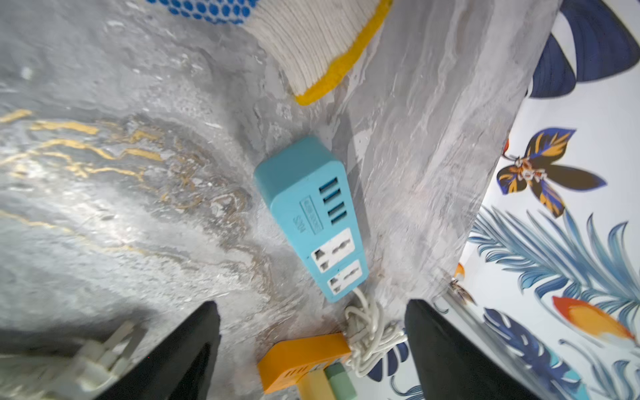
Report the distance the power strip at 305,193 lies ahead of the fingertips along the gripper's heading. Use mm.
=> 49 mm more.
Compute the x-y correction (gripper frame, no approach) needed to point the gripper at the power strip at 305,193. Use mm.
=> Aligning the claw with the power strip at 305,193 in the gripper frame takes 6 mm to the left and 30 mm up.
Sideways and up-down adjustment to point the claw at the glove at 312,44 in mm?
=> You'd go 2 mm to the left and 98 mm up.
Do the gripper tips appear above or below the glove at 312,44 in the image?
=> In the image, the gripper tips are below the glove at 312,44.
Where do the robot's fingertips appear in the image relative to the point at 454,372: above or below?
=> The robot's fingertips appear above the point at 454,372 in the image.
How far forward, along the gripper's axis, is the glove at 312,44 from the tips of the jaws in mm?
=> That'd be 61 mm.
